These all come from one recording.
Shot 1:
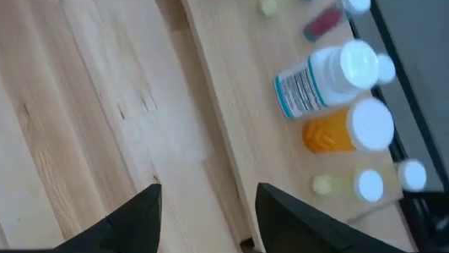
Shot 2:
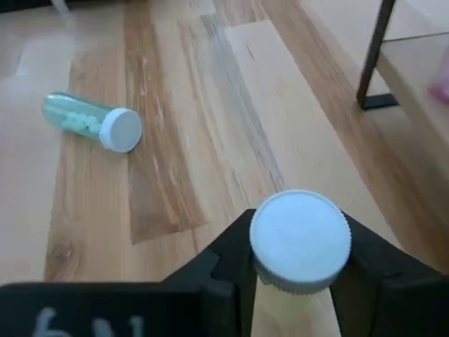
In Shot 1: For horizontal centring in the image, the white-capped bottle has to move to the left.
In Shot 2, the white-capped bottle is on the right.
